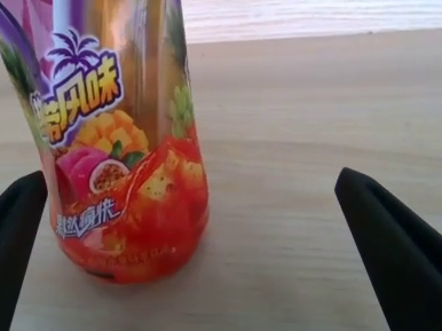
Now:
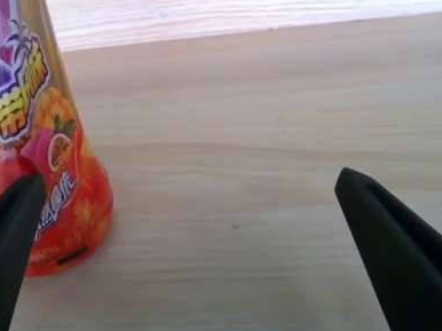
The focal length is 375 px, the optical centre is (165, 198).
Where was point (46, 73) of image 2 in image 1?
moved
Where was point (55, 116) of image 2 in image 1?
moved
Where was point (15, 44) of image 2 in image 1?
moved
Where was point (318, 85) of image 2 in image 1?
[436, 92]
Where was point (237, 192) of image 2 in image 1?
hidden
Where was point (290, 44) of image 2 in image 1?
[394, 48]
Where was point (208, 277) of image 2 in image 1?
hidden
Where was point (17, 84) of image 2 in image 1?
moved
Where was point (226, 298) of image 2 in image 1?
hidden
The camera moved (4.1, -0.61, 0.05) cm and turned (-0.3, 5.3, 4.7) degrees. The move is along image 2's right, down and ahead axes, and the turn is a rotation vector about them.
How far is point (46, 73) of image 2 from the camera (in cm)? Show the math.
In image 1: it moved, so can't triangulate
Depth by eye ~ 11.8 cm
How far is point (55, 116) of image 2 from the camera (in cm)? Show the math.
In image 1: it moved, so can't triangulate
Depth by eye ~ 12.4 cm
